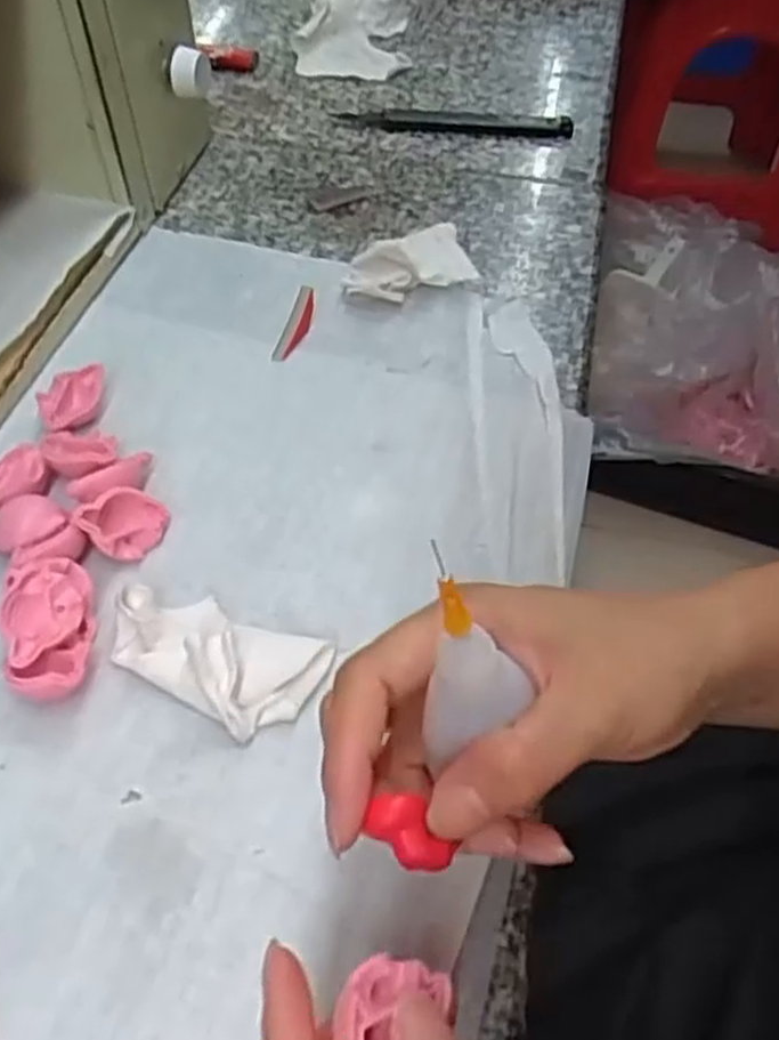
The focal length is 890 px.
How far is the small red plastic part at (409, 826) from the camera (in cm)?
21.4
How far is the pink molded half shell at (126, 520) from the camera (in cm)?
35.7
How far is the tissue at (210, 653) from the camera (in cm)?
32.0
